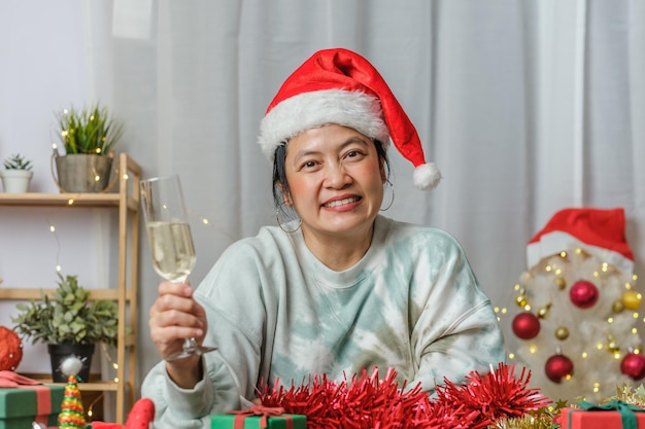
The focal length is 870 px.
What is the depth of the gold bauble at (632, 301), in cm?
247.5
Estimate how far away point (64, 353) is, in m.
2.494
